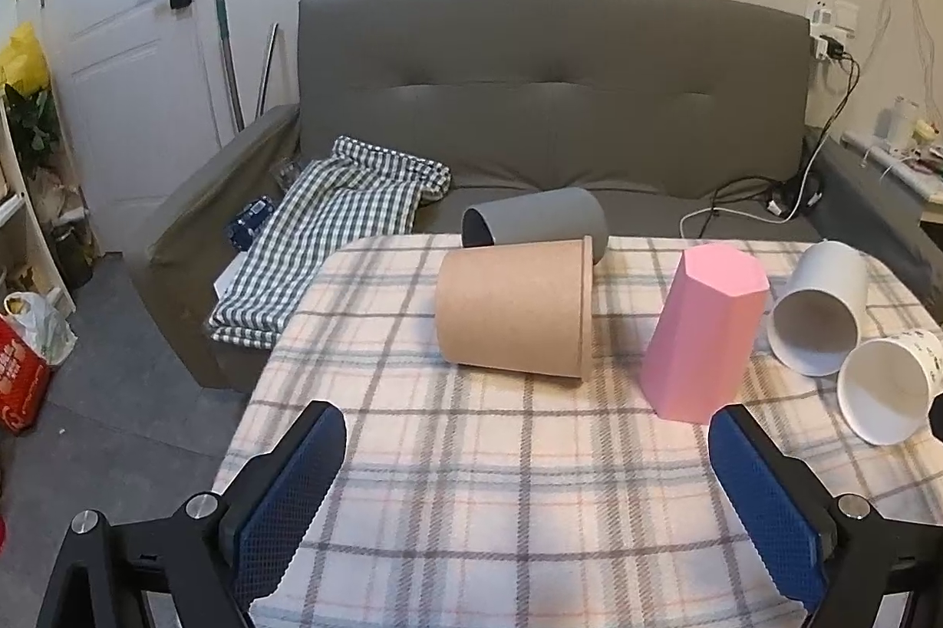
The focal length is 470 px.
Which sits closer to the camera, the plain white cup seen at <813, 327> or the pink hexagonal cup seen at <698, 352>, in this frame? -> pink hexagonal cup
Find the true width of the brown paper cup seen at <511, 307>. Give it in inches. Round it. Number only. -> 3
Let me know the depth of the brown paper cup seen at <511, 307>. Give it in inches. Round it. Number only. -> 10
